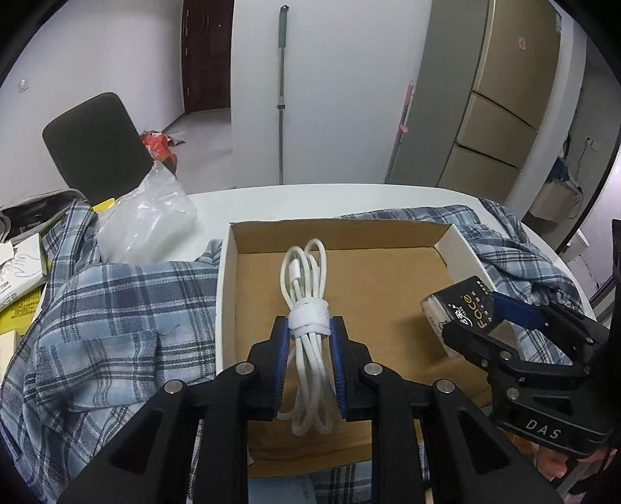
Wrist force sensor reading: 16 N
1. What's the straight distance from the spot at pixel 317,302 over to the blue plaid shirt at 109,310? (Unit: inches) Number only.
5.7
2. The spot at 458,306 and the spot at pixel 125,256: which is further from the camera?
spot at pixel 125,256
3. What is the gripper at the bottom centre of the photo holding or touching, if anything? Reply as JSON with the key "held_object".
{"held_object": "bundled white cable"}
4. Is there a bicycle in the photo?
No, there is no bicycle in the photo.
5. Farther one, the blue plaid shirt at 109,310 or the white table at 311,198?
white table
6. Let me know the depth of the spot at pixel 317,302. (Unit: inches) Number only.
4.7
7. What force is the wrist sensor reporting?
16 N
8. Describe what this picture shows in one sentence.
Two black robot grippers work over an open cardboard box on a white table, one with a bundled white cable and the other with a small dark packet, with plaid fabric spread around the box.
